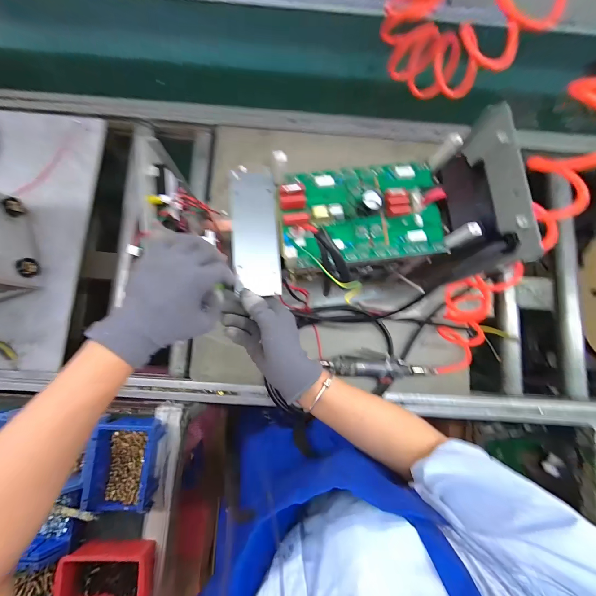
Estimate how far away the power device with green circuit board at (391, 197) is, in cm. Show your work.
Endpoints: (232, 262), (529, 185)
Physical size ≈ 40.4 cm
Apparent size = sqrt((529 - 232)^2 + (262 - 185)^2) = 307 px
Focal length ≈ 280 px
Depth = focal length * physical size / apparent size = 280 * 40.4 / 307 = 36.8 cm
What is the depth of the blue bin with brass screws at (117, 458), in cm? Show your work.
Endpoints: (123, 415), (123, 510)
Physical size ≈ 17.2 cm
Apparent size = 510 - 415 = 95 px
Depth = focal length * physical size / apparent size = 280 * 17.2 / 95 = 50.7 cm
